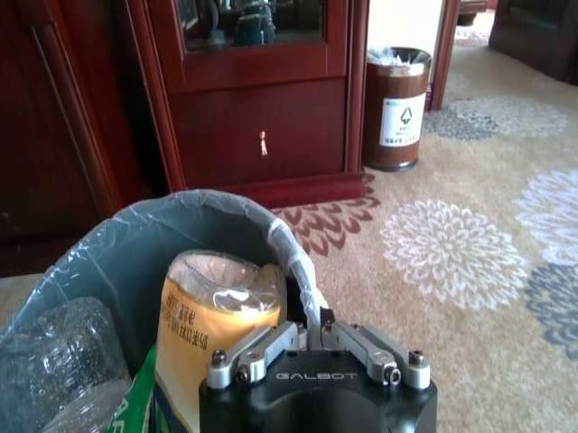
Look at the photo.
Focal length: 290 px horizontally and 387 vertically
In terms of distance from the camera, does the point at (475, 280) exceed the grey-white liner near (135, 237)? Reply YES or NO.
YES

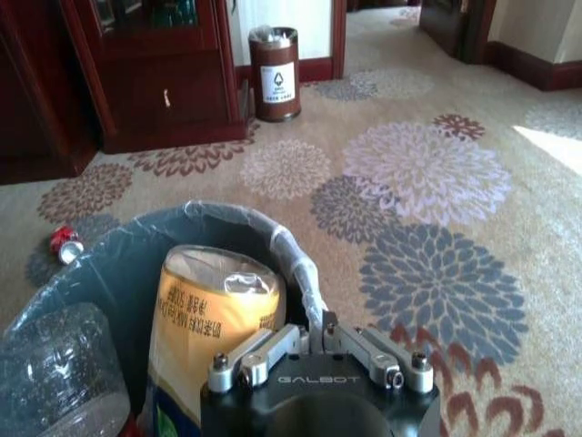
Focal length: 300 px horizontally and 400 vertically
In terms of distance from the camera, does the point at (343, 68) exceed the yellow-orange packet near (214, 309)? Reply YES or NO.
YES

